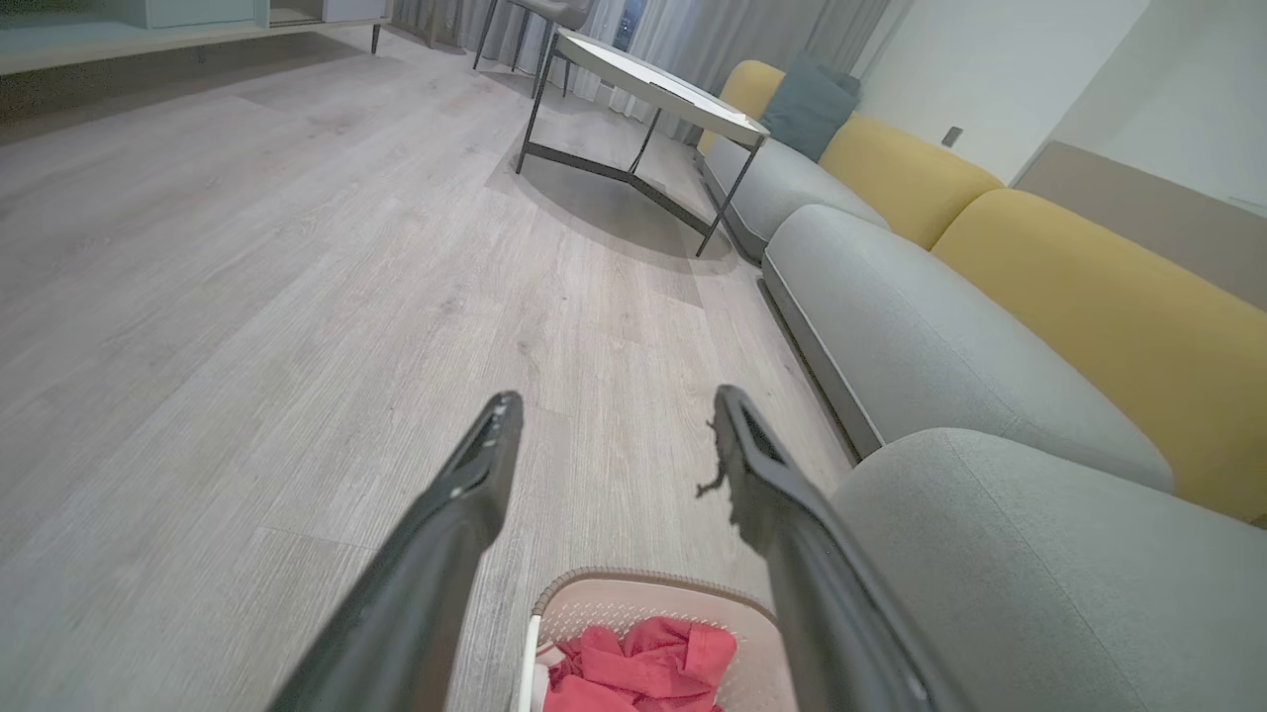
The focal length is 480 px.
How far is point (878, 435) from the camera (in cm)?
100.3
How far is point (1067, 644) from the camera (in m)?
0.426
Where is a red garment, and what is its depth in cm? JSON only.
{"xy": [653, 673], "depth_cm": 49.0}
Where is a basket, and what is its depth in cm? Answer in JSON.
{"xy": [596, 596], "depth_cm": 49.0}
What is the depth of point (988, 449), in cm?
61.4
